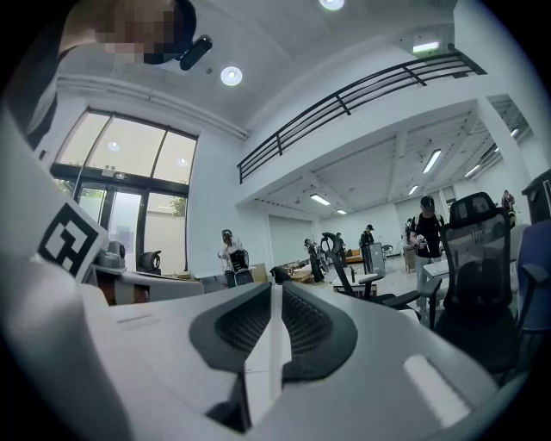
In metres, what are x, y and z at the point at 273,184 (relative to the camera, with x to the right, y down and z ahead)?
(-0.074, -0.687, 2.587)

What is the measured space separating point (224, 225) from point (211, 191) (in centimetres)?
89.5

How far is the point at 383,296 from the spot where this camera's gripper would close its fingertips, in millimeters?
1375

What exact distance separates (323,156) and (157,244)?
363.4 centimetres

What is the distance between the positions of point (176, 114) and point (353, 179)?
5.11 meters

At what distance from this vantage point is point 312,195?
317.0cm

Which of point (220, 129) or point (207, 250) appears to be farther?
point (220, 129)

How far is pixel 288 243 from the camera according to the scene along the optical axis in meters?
4.71

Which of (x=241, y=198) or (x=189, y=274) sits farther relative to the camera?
(x=241, y=198)

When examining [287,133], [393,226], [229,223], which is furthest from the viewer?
[393,226]

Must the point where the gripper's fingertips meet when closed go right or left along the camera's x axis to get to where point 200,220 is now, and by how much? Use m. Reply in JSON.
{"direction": "left", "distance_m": 1.707}

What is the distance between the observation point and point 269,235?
4032mm

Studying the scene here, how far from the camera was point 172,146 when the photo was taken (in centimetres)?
267.9

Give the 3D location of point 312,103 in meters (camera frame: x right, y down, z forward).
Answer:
(0.754, -2.412, 2.152)

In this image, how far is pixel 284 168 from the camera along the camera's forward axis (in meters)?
2.27

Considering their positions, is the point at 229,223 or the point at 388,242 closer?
the point at 229,223

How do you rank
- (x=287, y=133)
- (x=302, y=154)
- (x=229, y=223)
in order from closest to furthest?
1. (x=302, y=154)
2. (x=287, y=133)
3. (x=229, y=223)

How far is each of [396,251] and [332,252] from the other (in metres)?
5.34

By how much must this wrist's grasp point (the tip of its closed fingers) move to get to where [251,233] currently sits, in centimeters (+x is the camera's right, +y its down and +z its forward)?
(-69.3, 37.3, 344.9)

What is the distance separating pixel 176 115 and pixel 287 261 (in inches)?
222.47

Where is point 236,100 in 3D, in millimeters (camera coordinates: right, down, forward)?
(-1136, -3305, 2797)

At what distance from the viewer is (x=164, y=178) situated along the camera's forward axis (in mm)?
2469

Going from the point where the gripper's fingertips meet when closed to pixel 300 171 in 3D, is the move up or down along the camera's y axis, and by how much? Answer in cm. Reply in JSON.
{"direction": "up", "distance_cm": 89.0}

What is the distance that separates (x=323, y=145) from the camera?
1.78 metres

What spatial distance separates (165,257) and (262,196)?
286.0 centimetres

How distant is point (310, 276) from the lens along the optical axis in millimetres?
3918

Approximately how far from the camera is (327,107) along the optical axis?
1.82 meters
